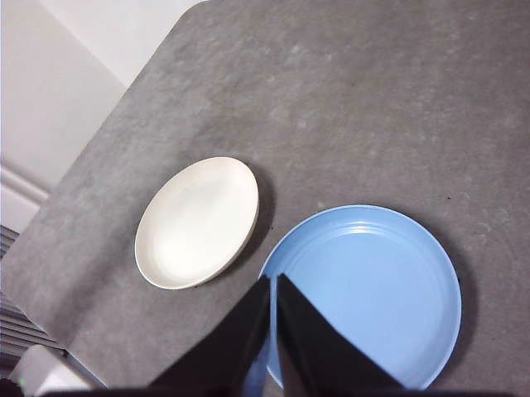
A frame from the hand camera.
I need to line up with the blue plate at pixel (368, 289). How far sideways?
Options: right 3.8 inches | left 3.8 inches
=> right 3.8 inches
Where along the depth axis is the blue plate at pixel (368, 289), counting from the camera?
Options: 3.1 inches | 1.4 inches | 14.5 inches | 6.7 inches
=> 14.5 inches
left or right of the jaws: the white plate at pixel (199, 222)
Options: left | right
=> left
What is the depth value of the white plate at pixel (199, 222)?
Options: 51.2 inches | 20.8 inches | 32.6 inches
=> 20.8 inches
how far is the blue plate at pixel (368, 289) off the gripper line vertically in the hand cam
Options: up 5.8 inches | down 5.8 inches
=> down 5.8 inches
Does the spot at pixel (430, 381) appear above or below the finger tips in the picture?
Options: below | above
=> below
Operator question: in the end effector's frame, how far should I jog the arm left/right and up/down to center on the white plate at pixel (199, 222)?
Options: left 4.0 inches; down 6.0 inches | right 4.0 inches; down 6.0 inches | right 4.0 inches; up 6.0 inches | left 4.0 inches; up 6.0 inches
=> left 4.0 inches; down 6.0 inches
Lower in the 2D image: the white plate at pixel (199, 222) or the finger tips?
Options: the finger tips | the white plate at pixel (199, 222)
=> the finger tips
